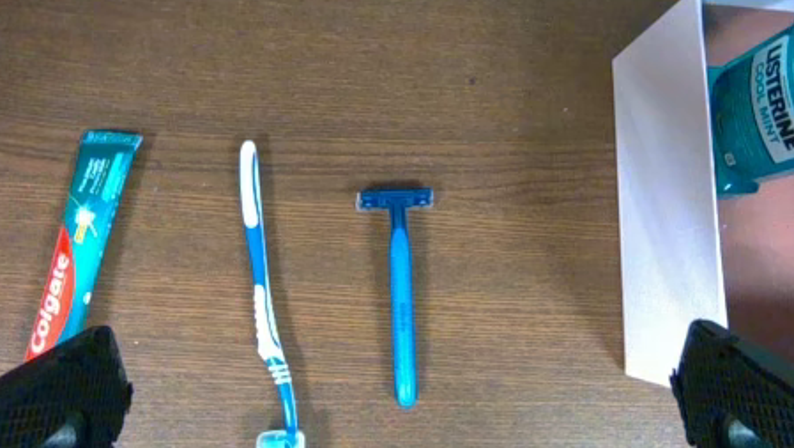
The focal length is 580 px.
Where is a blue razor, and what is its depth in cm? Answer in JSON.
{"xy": [375, 200], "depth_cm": 32.0}
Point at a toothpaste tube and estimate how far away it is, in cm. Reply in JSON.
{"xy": [108, 147], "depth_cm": 31.3}
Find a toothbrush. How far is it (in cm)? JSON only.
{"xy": [282, 443], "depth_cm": 28.4}
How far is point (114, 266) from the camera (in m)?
0.306
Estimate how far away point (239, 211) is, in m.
0.320
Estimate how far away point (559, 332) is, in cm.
32.0
